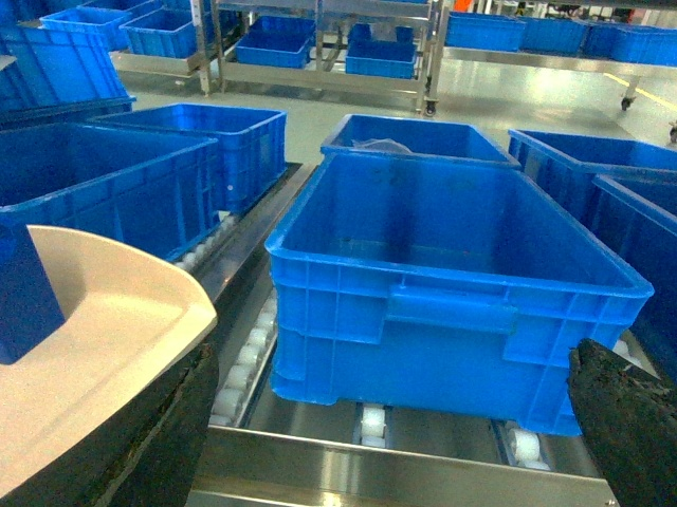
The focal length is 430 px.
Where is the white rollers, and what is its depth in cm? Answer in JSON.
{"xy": [371, 423], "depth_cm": 41.3}
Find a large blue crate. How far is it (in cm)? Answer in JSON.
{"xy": [443, 285], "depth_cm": 34.1}
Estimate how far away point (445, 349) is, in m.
0.37
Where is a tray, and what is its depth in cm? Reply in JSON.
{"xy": [95, 337], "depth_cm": 28.3}
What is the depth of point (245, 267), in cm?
67.5
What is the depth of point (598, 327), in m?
0.35
